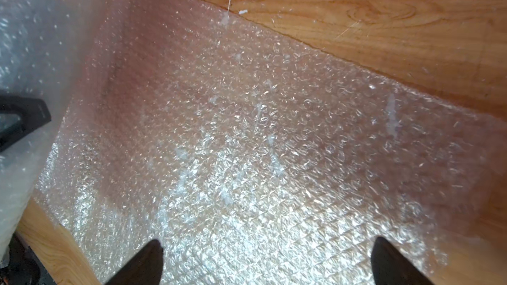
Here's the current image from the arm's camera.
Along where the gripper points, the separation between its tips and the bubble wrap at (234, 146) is 0.116 m.
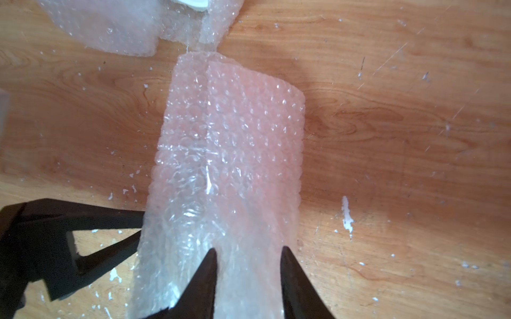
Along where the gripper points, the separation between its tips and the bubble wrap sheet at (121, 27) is 0.121 m.
